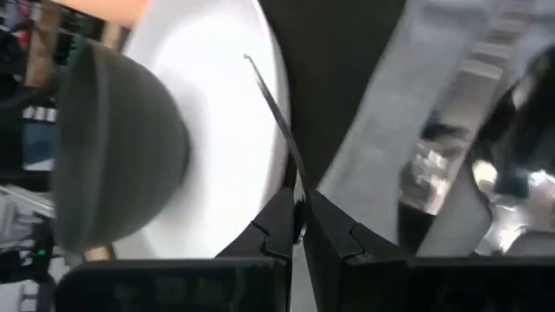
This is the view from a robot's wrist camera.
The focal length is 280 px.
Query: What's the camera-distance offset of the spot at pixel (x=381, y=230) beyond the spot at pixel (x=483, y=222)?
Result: roughly 25 mm
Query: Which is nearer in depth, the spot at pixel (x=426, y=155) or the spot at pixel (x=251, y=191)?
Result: the spot at pixel (x=426, y=155)
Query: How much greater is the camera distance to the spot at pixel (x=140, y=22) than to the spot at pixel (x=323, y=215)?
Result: roughly 181 mm
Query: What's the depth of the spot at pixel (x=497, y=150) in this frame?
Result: roughly 93 mm
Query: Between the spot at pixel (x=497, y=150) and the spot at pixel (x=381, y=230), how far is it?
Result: roughly 51 mm
